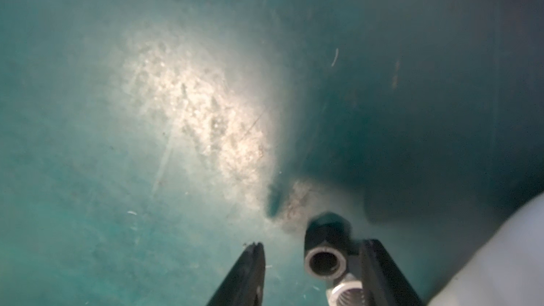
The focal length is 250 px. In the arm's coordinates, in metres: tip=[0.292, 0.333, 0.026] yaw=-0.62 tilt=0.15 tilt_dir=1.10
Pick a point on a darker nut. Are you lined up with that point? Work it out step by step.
Darker nut: pixel (325, 259)
Where the gripper would land: (306, 259)
Offset right in the picture ≈ 0.007 m
Offset up in the picture ≈ -0.003 m
Picture right, in the arm's axes = (cos(yaw), sin(yaw)) = (cos(-0.62), sin(-0.62)) = (0.814, -0.581)
Picture up, in the arm's axes = (-sin(yaw), cos(yaw)) = (0.581, 0.814)
Move = offset right · picture right + offset up · picture up = 0.007 · (0.814, -0.581) + (-0.003) · (0.581, 0.814) = (0.004, -0.007) m
New position = tip + move = (0.292, 0.333) + (0.004, -0.007) = (0.296, 0.326) m
Distance to move = √(0.004² + (-0.007)²) = 0.008 m
Lined up (within 0.02 m)? 0.008 < 0.02, so yes
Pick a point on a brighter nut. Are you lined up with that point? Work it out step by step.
Brighter nut: pixel (348, 297)
Where the gripper would land: (306, 259)
Offset right in the picture ≈ 0.018 m
Offset up in the picture ≈ -0.020 m
Picture right, in the arm's axes = (cos(yaw), sin(yaw)) = (cos(-0.62), sin(-0.62)) = (0.814, -0.581)
Picture up, in the arm's axes = (-sin(yaw), cos(yaw)) = (0.581, 0.814)
Move = offset right · picture right + offset up · picture up = 0.018 · (0.814, -0.581) + (-0.020) · (0.581, 0.814) = (0.003, -0.027) m
New position = tip + move = (0.292, 0.333) + (0.003, -0.027) = (0.295, 0.306) m
Distance to move = √(0.003² + (-0.027)²) = 0.027 m
Lined up (within 0.02 m)? 0.027 ≥ 0.02, so no
